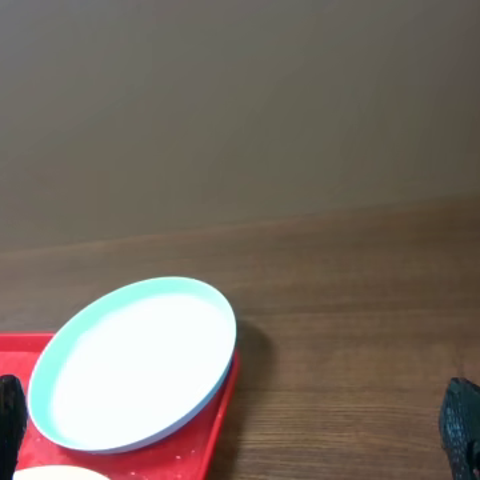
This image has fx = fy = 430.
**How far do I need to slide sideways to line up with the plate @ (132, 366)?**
9.3 cm left

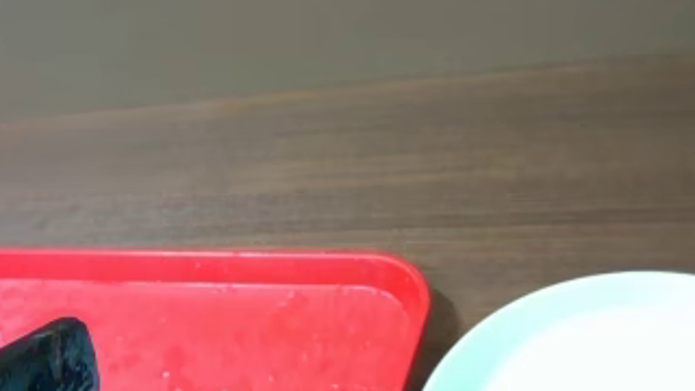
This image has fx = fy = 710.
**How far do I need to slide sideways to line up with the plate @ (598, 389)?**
7.0 cm right

